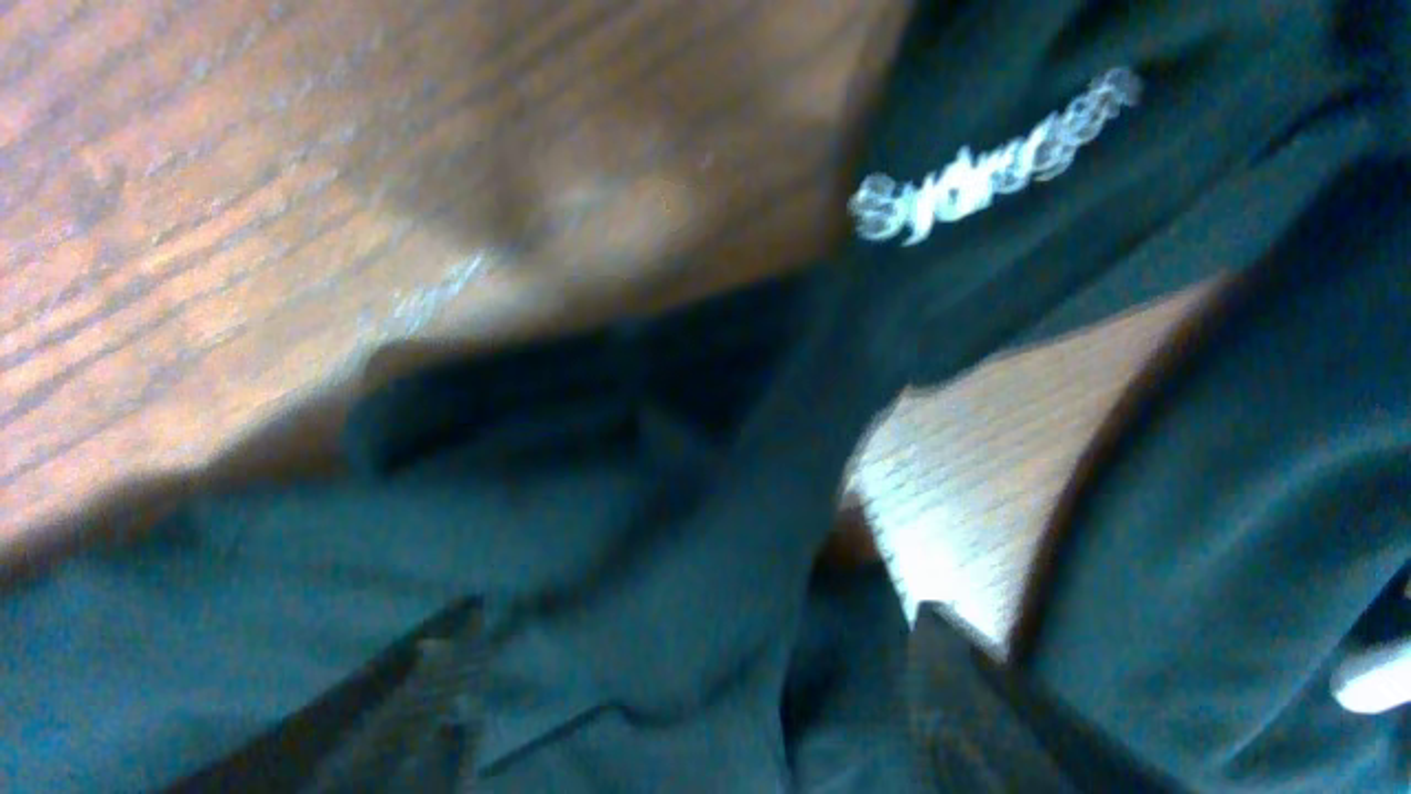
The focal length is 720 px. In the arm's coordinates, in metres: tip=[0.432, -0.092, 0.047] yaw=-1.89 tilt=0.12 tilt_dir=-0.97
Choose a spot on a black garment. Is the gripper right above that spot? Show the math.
Black garment: at (589, 488)
Where the gripper would land: (681, 497)
Offset right in the picture ≈ -0.017 m
Offset up in the picture ≈ 0.002 m
Picture right, in the arm's axes = (cos(yaw), sin(yaw)) = (cos(-1.89), sin(-1.89)) = (-0.314, -0.949)
Picture up, in the arm's axes = (-sin(yaw), cos(yaw)) = (0.949, -0.314)
Move = offset right × picture right + offset up × picture up = -0.017 × (-0.314, -0.949) + 0.002 × (0.949, -0.314) = (0.007, 0.016) m
Target = tip + move = (0.432, -0.092) + (0.007, 0.016) = (0.439, -0.076) m
Length of the move = √(0.007² + 0.016²) = 0.017 m
Lined up (within 0.02 m)? 0.017 < 0.02, so yes
